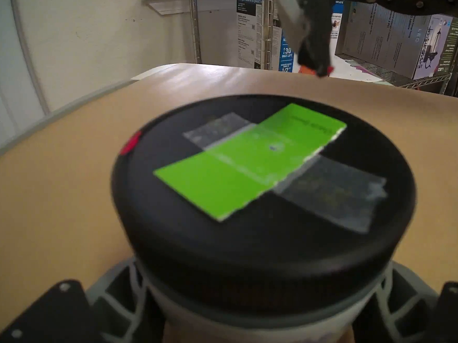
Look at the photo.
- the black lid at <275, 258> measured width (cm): 7
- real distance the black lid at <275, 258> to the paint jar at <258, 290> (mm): 7
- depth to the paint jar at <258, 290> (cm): 5
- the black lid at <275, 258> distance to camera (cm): 5
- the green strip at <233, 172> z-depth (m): 0.06
